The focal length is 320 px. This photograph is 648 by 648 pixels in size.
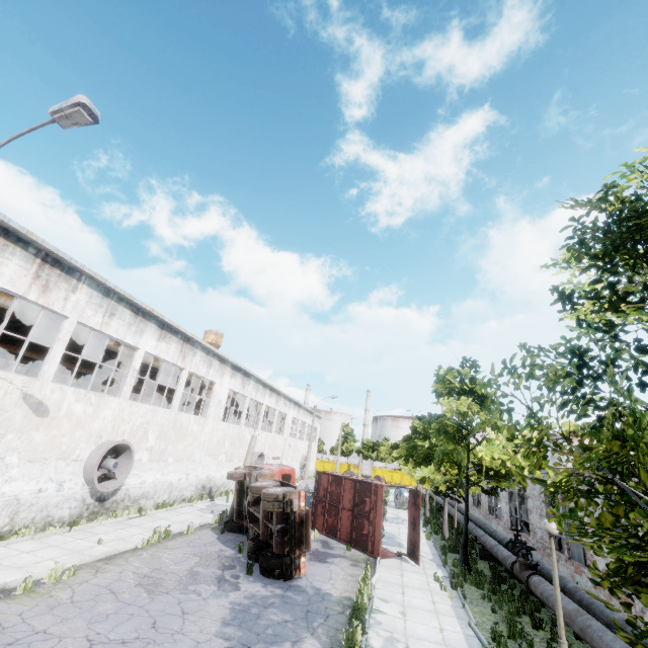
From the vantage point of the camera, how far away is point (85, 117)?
263 inches

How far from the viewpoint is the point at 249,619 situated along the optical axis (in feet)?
27.7

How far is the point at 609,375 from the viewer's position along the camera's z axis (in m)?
3.47

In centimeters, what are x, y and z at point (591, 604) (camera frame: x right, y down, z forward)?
(774, 812, 937)

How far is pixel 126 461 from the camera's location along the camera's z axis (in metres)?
16.0

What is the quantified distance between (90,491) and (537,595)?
58.8ft

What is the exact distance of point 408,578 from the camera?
42.7 feet

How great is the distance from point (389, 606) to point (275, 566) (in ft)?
12.7

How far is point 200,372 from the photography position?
73.2 feet

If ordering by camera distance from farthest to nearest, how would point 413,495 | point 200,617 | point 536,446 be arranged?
point 413,495 → point 200,617 → point 536,446

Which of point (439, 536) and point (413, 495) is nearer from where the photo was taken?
point (413, 495)

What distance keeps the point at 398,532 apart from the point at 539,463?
72.9 feet

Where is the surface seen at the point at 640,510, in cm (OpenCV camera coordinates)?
(342, 202, 350)

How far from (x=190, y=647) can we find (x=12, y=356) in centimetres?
3109

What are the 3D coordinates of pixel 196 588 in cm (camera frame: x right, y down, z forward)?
(-380, 792, 969)

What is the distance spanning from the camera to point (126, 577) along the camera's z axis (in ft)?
32.1

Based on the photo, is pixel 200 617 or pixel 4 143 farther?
pixel 200 617

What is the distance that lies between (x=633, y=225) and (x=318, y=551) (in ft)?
54.4

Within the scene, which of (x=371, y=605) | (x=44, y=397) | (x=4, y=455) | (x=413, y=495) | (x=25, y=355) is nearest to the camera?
(x=371, y=605)

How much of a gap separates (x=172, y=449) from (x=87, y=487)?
555cm

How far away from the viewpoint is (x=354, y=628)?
25.7 ft

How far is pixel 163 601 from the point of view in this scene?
28.5 ft

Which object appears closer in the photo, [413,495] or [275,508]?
[275,508]
